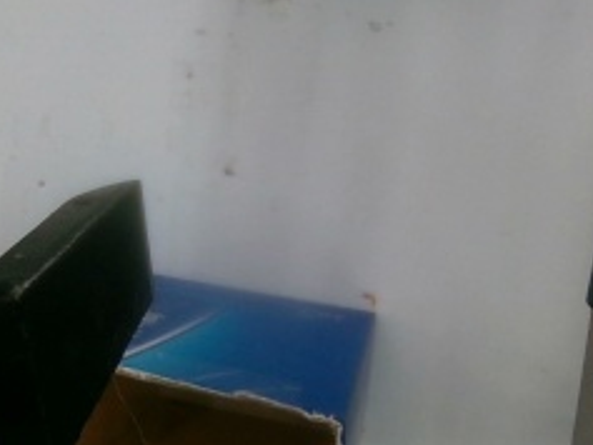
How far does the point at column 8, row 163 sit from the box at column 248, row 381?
Approximately 11.9 inches.
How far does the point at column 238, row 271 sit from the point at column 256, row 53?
Approximately 6.2 inches.
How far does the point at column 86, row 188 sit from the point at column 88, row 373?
Approximately 14.3 inches.
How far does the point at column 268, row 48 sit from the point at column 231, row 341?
Approximately 8.0 inches.
